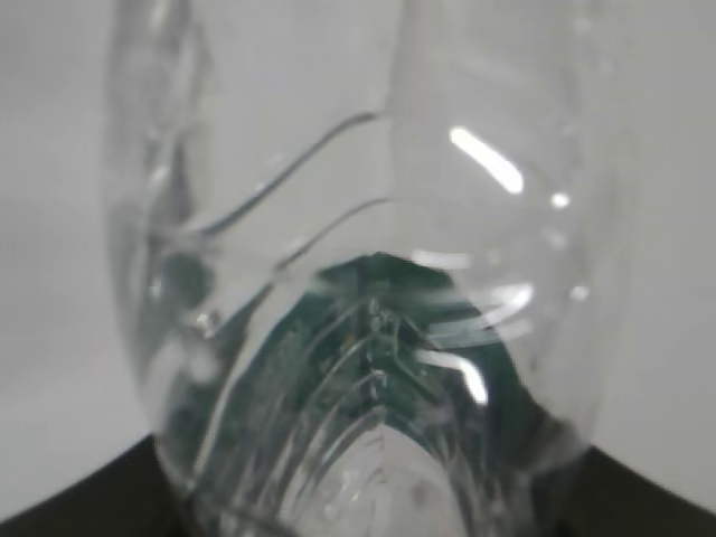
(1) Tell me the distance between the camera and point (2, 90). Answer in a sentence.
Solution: Point (2, 90) lies at roughly 19.2 cm from the camera.
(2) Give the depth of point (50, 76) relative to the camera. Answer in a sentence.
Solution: Point (50, 76) is at a depth of 20.7 cm.
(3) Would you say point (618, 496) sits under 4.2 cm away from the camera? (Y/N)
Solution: N
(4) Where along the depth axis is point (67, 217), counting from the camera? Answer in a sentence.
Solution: Relative to the camera, point (67, 217) sits at a depth of 22.5 cm.
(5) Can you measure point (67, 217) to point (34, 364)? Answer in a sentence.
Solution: Going straight from point (67, 217) to point (34, 364) covers 6.1 cm.
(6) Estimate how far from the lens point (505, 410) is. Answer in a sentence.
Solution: The distance between the camera and point (505, 410) comes out to 9.0 cm.
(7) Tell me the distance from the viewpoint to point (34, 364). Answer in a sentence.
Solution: From the lens, point (34, 364) is about 22.6 cm away.
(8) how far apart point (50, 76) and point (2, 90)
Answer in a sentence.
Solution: Between point (50, 76) and point (2, 90), the distance is 2.0 cm.
